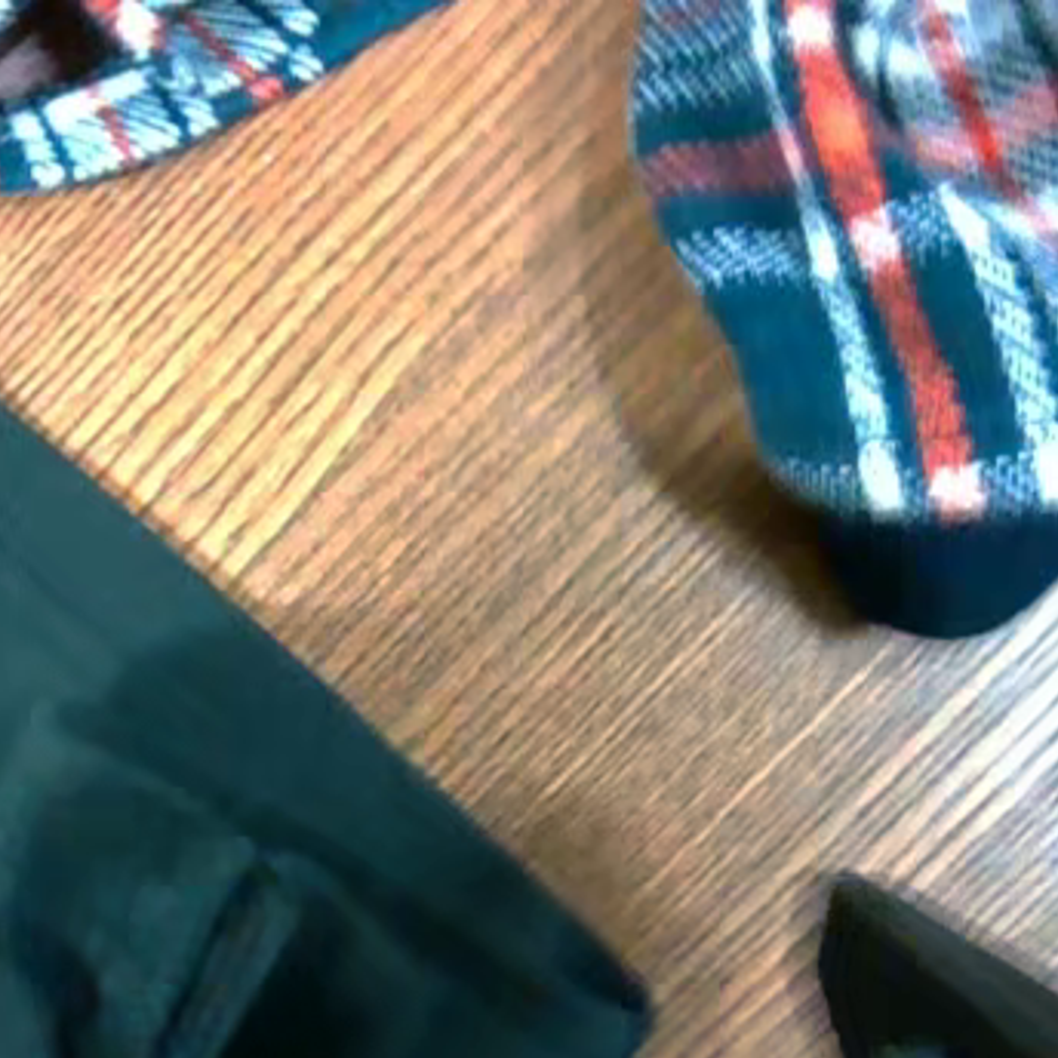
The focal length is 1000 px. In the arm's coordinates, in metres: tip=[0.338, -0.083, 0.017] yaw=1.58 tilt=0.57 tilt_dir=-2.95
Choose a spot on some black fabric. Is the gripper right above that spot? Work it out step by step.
Black fabric: pixel (939, 579)
Spot straight below the gripper: (440, 864)
Gap right in the picture: about 0.054 m
Gap up in the picture: about 0.034 m
Picture right, in the arm's axes = (cos(yaw), sin(yaw)) = (cos(1.58), sin(1.58)) = (-0.009, 1.000)
Picture up, in the arm's axes = (-sin(yaw), cos(yaw)) = (-1.000, -0.009)
Move = gap right * picture right + gap up * picture up = 0.054 * (-0.009, 1.000) + 0.034 * (-1.000, -0.009) = (-0.034, 0.054) m
New position = tip + move = (0.338, -0.083) + (-0.034, 0.054) = (0.304, -0.029) m
Length of the move = sqrt((-0.034)^2 + 0.054^2) = 0.064 m
Lined up (within 0.02 m)? 0.064 >= 0.02, so no
